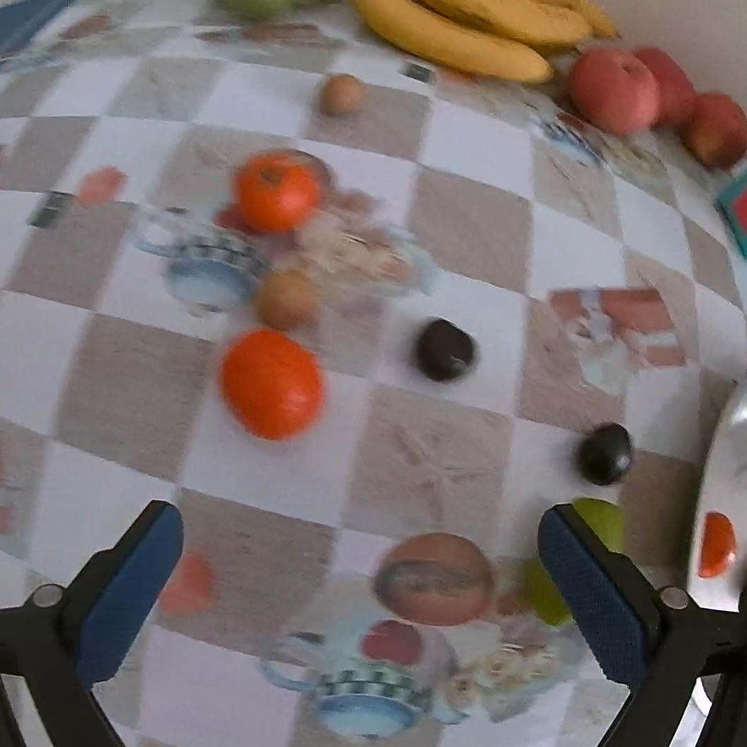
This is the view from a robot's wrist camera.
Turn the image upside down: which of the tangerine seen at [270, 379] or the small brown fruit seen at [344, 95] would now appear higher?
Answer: The tangerine
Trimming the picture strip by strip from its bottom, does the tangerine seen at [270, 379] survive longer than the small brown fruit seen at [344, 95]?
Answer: No
